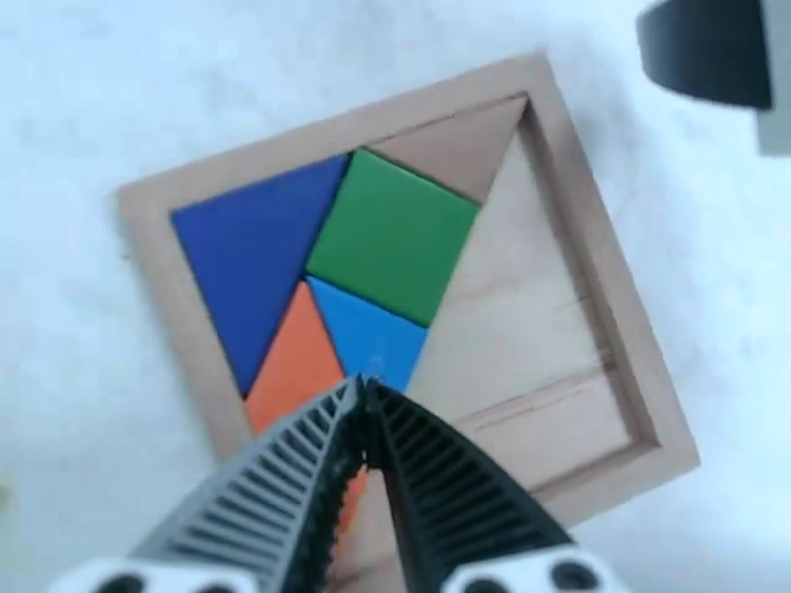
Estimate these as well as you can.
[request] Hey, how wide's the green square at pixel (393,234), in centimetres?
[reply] 3.6
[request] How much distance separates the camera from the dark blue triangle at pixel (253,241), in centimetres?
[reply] 14.4
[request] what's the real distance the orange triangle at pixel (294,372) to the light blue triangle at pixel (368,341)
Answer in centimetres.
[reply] 2.1
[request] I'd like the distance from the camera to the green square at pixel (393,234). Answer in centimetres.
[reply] 14.9
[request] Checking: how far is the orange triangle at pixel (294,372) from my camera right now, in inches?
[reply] 5.6
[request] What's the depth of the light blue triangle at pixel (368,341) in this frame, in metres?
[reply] 0.146
